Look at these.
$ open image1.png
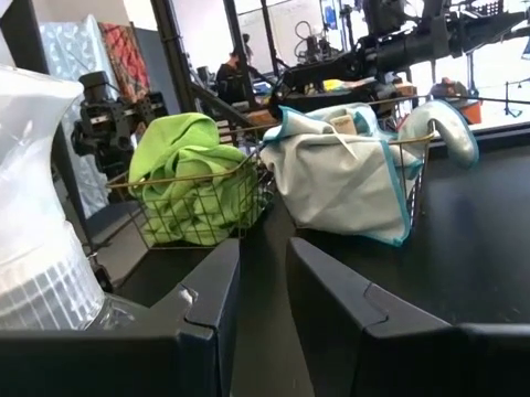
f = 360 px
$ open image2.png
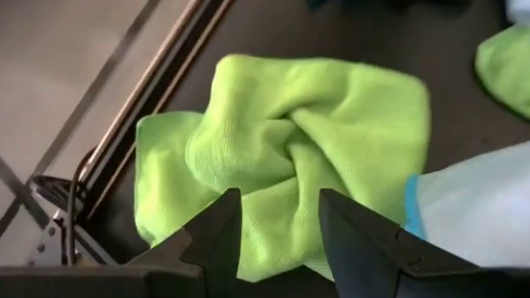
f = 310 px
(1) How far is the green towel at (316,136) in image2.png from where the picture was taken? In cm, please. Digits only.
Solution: 23.9
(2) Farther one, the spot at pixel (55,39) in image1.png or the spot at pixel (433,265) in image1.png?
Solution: spot at pixel (55,39) in image1.png
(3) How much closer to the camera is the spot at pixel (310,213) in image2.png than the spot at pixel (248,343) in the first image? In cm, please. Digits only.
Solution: 12.2
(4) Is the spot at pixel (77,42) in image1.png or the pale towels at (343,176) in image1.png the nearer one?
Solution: pale towels at (343,176) in image1.png
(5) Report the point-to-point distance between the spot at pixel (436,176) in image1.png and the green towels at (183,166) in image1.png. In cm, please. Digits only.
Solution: 43.6
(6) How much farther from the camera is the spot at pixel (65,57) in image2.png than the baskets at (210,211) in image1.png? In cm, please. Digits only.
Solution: 100.0
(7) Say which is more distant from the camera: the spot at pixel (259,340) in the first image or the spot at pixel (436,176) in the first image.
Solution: spot at pixel (436,176) in the first image
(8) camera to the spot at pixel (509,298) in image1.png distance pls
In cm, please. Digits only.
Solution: 33.4
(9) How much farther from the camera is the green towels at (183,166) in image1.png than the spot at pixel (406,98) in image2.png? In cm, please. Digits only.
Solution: 26.6
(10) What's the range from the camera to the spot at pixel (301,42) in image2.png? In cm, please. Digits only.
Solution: 29.2
